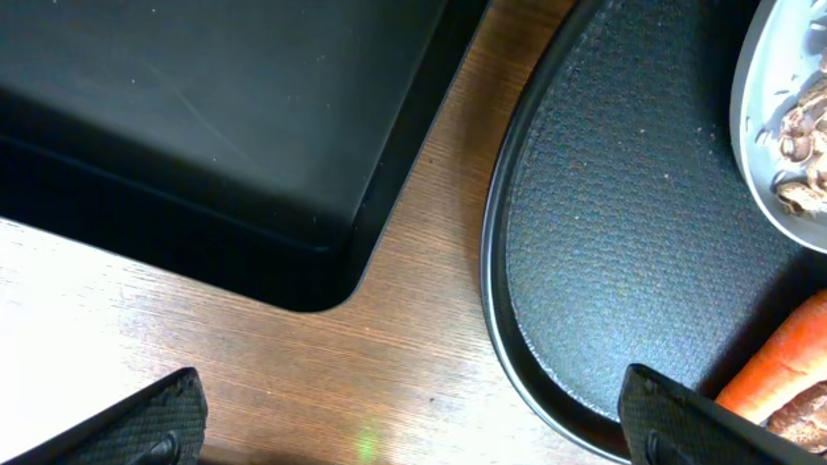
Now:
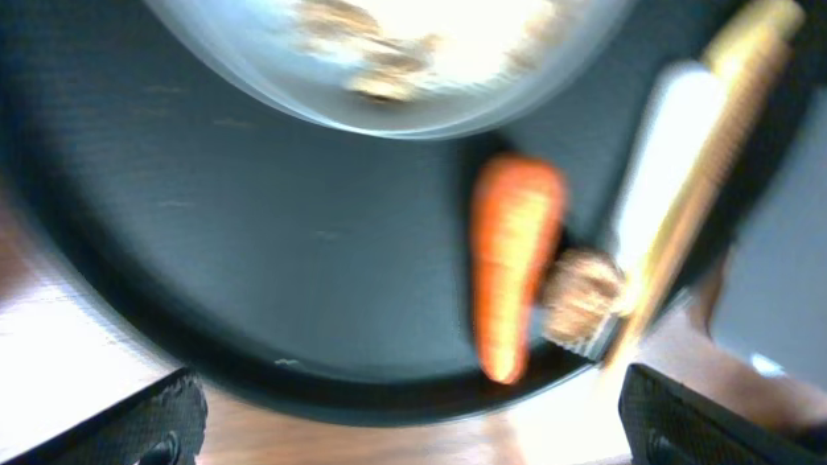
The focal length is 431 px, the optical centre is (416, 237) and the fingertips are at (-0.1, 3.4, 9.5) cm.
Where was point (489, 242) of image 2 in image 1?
[796, 348]
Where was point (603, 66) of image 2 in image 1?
out of view
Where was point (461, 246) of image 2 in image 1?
[743, 342]
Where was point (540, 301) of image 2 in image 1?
[798, 412]
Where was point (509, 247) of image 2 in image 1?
[819, 362]
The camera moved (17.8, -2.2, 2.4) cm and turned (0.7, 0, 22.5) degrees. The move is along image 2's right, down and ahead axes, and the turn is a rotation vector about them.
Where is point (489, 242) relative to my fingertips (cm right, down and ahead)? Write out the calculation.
Match in image 1: (796, 348)
Lens distortion: small
Corrected for the turn = (796, 348) rotated by (-0.7, 0, -22.5) degrees = (811, 199)
Shift in x = 811 - 489 = 322 px
Pixels from centre = 811 - 416 = 395 px
Depth = (focal length · move right - pixels from centre · move ahead) / shift = (431 · 17.8 - 395 · 2.4) / 322 = (7671.8 - 948) / 322 = 6723.8 / 322 = 20.9 cm
Right of the camera = (x - centre x) · depth / focal length = (489 - 416) · 20.9 / 431 = 3.5 cm
Down from the camera = (y - centre y) · depth / focal length = (242 - 237) · 20.9 / 431 = 0.2 cm
From the fingertips = (right, down, depth) - fingertips = (3.5, 0.2, 20.9) - (-0.1, 3.4, 9.5) = (3.6, -3.2, 11.4) cm
Is that point where the fingertips would close? no
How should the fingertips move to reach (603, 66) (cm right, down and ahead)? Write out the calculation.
Match in image 1: out of view, so can't triangulate
Depth ≈ 20.1 cm
Right of the camera = (x - centre x) · depth / focal length = (603 - 416) · 20.1 / 431 = 8.7 cm
Down from the camera = (y - centre y) · depth / focal length = (66 - 237) · 20.1 / 431 = -8.0 cm
From the fingertips = (right, down, depth) - fingertips = (8.7, -8.0, 20.1) - (-0.1, 3.4, 9.5) = (8.8, -11.4, 10.6) cm
Is that point where the fingertips would close? no
